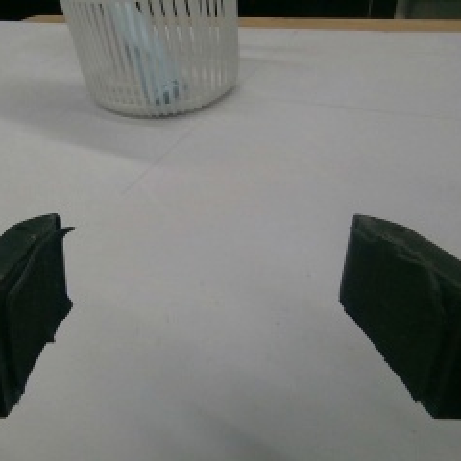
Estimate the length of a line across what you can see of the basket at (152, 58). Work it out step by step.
True size ≈ 12.0 cm
Edge pixels: (77, 58), (239, 58)
Apparent size = 239 - 77 = 162 px
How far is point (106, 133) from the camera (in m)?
0.302
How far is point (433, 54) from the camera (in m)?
0.323
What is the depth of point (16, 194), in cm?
25.8
